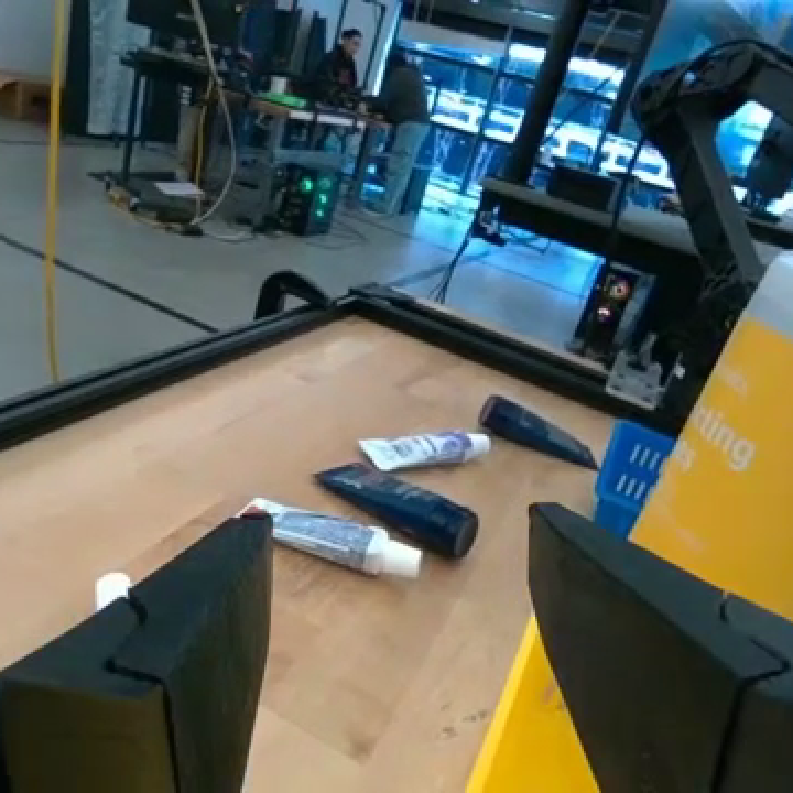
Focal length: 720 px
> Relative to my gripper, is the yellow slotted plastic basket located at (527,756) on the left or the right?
Right.
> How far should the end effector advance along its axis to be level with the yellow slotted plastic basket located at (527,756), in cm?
Approx. 13.0 centimetres.
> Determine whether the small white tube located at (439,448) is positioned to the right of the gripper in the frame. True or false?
True.
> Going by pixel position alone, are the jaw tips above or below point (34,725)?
Above.
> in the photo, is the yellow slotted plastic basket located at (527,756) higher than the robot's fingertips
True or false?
False.
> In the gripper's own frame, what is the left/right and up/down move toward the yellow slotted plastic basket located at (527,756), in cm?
Right: 7.1 centimetres, down: 18.2 centimetres.
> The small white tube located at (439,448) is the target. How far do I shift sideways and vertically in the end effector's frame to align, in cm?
Right: 6.7 centimetres, down: 14.7 centimetres.
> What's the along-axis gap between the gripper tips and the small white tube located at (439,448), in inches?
Approx. 14.6 inches.
